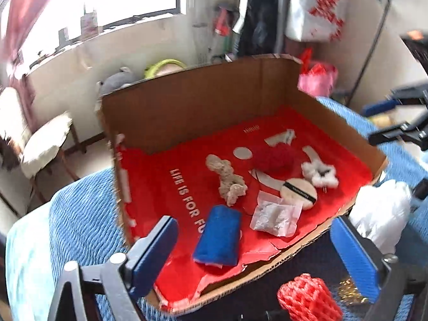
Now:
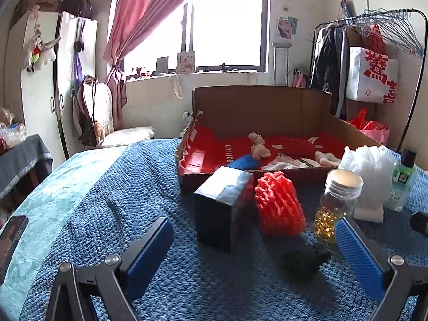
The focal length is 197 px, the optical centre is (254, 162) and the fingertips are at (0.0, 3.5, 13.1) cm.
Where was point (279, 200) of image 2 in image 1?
[321, 317]
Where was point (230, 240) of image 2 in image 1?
out of view
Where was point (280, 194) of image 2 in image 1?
[320, 311]
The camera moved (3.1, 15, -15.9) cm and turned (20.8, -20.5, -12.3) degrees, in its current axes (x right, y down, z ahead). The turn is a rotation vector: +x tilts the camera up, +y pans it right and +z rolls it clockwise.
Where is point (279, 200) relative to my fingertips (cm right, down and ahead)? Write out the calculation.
Match in image 1: (321, 317)
Lens distortion: too large to triangulate
Estimated depth ≈ 20.7 cm
Right of the camera = (x - centre x) · depth / focal length = (279 - 254) · 20.7 / 197 = 2.6 cm
Down from the camera = (y - centre y) · depth / focal length = (200 - 162) · 20.7 / 197 = 4.0 cm
From the fingertips = (right, down, depth) - fingertips = (2.6, 4.0, 20.7) - (0.0, 3.5, 13.1) = (2.6, 0.5, 7.6) cm
Between the fingers? no
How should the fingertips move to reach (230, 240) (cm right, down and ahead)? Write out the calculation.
Match in image 1: out of view, so can't triangulate
Estimated depth ≈ 18.4 cm
Right of the camera ≈ -2.3 cm
Down from the camera ≈ 7.7 cm
From the fingertips = (right, down, depth) - fingertips = (-2.3, 7.7, 18.4) - (0.0, 3.5, 13.1) = (-2.3, 4.2, 5.3) cm
Between the fingers? no
